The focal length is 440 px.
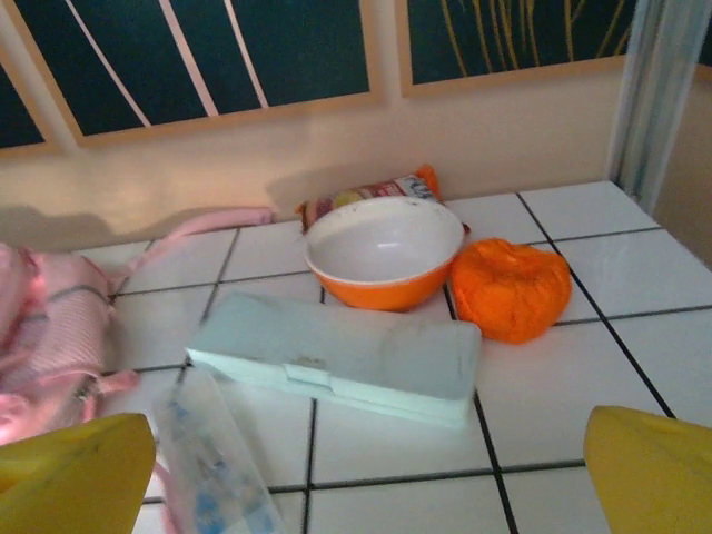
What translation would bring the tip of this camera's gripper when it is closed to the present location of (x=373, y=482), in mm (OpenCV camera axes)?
(7, 77, 139)

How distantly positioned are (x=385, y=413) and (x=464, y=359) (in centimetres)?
5.7

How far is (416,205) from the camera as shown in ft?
1.176

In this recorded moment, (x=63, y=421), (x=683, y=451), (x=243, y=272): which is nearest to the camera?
(x=683, y=451)

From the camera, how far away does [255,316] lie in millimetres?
320

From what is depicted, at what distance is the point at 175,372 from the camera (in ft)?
1.046

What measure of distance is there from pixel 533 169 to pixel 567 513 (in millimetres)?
375

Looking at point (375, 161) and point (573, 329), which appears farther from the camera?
point (375, 161)

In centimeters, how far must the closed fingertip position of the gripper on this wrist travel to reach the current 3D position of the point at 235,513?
16.7

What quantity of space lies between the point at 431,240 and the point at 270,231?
7.53 inches

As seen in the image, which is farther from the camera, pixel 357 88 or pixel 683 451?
pixel 357 88

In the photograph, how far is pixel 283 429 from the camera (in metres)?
0.266

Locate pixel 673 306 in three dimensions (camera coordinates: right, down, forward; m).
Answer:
(0.220, 0.024, 0.300)

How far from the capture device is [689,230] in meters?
0.399

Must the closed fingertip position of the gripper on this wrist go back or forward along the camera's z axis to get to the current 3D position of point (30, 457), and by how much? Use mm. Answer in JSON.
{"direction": "back", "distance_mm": 21}

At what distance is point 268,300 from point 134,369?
113 mm

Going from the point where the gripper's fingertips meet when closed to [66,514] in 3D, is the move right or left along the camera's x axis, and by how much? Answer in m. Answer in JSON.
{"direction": "left", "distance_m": 0.048}

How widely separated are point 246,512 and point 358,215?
0.231m

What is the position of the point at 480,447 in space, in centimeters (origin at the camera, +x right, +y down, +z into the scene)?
(6.8, 9.6, 23.8)

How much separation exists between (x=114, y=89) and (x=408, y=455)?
43.8cm

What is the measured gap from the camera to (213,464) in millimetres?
248

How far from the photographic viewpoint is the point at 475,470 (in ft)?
0.750

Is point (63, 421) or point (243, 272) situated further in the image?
point (243, 272)

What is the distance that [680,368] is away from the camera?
260mm

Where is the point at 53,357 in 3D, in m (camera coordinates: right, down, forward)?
(-0.200, 0.057, 0.288)

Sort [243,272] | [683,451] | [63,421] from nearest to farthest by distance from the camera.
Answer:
[683,451] < [63,421] < [243,272]

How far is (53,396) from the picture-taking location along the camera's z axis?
0.269m
